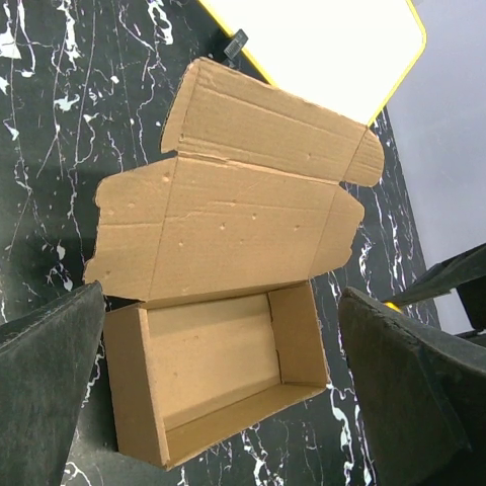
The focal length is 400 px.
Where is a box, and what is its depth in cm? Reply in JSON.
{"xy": [218, 232], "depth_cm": 25.6}
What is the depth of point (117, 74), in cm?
32.5
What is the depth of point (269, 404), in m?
0.321
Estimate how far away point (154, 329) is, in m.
0.295
